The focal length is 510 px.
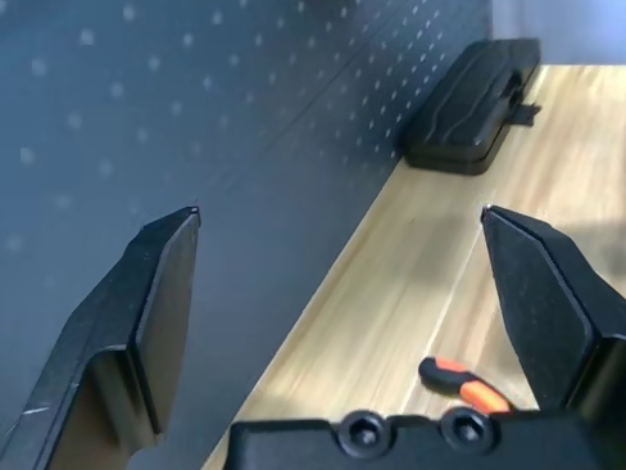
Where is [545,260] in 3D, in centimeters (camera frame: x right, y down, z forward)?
(4.5, 0.5, 9.6)

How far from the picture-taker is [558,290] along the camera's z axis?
0.299 ft

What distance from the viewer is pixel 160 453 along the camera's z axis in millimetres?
263

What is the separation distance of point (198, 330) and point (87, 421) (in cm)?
20.0

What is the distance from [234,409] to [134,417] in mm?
239

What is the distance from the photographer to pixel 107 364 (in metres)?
0.080

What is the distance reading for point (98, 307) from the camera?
0.086m

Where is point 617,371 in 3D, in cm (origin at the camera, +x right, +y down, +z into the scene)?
(5.0, 2.2, 8.2)

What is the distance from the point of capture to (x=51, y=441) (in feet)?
0.217

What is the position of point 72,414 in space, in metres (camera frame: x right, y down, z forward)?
(-0.033, 0.024, 0.070)

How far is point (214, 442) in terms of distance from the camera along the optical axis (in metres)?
0.301

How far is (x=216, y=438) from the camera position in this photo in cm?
30.1

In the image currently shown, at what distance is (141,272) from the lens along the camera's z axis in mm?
94

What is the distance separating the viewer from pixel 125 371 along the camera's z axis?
82 mm

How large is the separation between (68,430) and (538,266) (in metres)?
0.085
